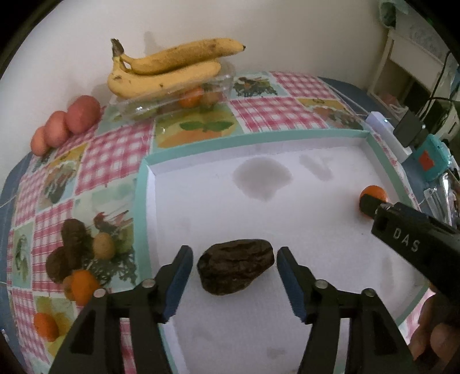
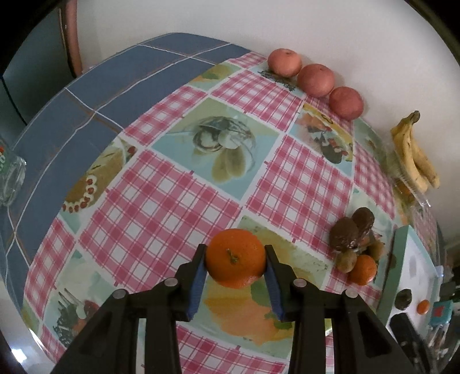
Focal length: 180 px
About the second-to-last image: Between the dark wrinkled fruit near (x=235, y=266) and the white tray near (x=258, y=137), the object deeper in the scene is the white tray.
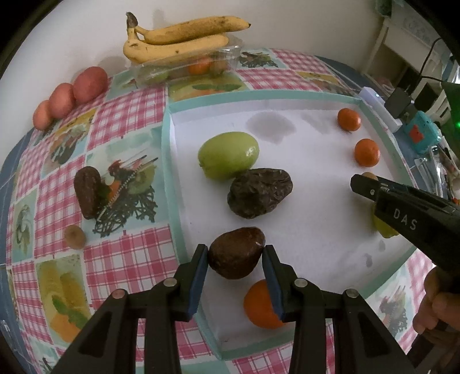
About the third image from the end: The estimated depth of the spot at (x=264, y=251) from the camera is 11.4 cm.
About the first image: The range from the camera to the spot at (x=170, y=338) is 10.0 cm.
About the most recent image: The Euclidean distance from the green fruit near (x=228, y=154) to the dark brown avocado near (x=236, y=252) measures 7.0 cm.
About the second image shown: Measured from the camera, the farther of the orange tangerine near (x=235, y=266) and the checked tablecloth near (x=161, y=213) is the checked tablecloth.
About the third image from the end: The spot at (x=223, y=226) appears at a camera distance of 14.9 cm.
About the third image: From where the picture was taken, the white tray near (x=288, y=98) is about 18.1 cm away.
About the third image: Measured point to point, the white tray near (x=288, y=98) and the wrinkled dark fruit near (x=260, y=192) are 14.3 cm apart.
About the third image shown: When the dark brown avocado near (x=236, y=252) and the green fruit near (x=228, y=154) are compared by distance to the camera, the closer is the dark brown avocado.
